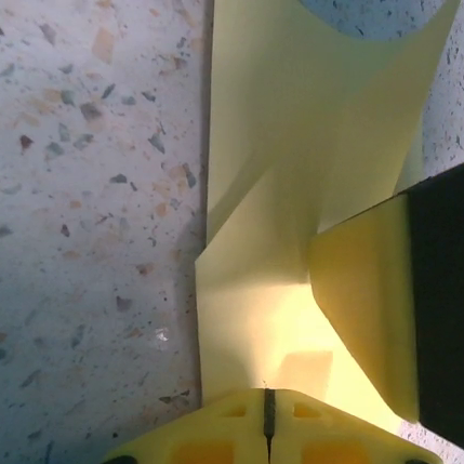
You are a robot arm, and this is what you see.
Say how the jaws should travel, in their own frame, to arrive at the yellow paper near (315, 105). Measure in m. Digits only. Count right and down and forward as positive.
0.011, -0.059, 0.045
